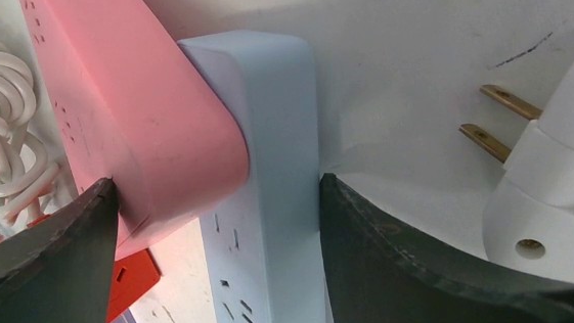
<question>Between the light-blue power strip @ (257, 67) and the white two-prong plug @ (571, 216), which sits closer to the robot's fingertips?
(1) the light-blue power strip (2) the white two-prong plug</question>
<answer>1</answer>
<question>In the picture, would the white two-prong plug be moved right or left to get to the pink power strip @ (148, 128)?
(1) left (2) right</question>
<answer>1</answer>
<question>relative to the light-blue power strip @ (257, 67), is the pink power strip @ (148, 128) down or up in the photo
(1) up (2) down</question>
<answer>2</answer>
